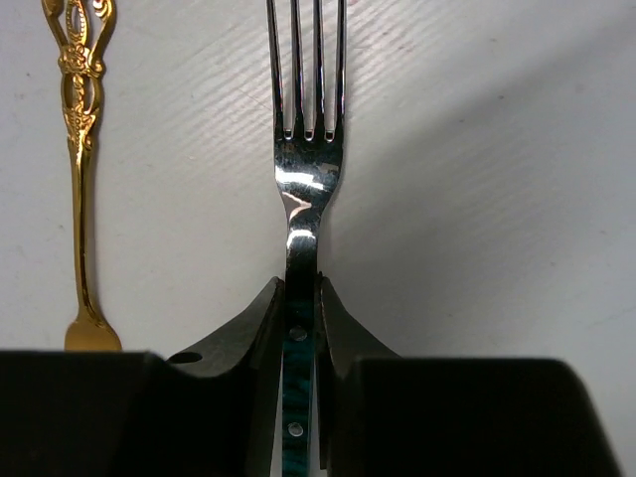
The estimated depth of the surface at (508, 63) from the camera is 0.125 m.
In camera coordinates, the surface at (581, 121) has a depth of 0.127 m.
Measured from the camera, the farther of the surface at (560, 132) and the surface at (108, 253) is the surface at (108, 253).
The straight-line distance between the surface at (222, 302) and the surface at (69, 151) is 0.085 m.
